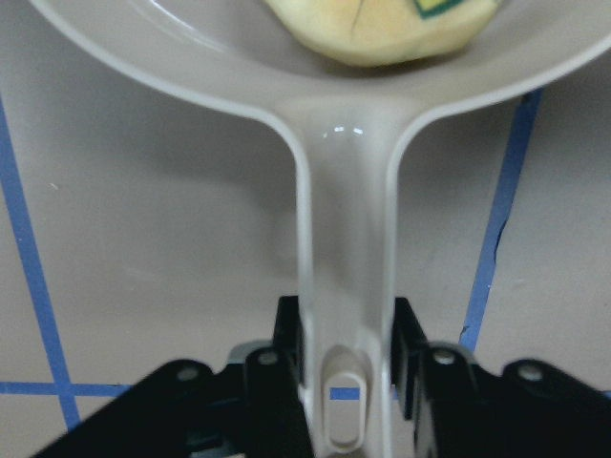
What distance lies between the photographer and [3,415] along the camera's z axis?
26.5 cm

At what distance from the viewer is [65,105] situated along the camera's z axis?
0.199 metres

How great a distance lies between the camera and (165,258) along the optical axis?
0.746ft

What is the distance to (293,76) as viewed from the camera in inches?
6.96

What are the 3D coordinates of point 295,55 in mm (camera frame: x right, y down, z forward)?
(-6, -69, 178)

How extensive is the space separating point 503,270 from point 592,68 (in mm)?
105

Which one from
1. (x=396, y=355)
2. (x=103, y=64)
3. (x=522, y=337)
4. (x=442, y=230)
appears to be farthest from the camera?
(x=522, y=337)

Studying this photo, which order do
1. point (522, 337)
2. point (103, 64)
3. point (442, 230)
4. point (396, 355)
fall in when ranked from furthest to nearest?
point (522, 337) > point (442, 230) > point (103, 64) > point (396, 355)

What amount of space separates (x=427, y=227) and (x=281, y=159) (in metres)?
0.082

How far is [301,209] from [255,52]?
73 mm

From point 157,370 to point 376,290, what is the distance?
8.1 cm

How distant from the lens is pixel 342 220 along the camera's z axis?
6.43 inches

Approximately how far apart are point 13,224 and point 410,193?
0.649 feet

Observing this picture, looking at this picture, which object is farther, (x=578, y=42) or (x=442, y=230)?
(x=442, y=230)

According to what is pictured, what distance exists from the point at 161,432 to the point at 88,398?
0.691 ft

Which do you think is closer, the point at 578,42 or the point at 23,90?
the point at 578,42

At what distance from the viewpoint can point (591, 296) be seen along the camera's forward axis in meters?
0.244

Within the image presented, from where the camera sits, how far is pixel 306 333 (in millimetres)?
150

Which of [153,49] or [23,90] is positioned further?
[23,90]

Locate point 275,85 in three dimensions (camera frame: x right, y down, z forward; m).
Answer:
(-0.013, -0.055, 0.171)

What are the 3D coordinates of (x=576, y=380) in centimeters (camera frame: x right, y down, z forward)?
(6.0, 3.5, 10.0)

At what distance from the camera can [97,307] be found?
238mm

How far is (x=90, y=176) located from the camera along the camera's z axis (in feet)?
0.692
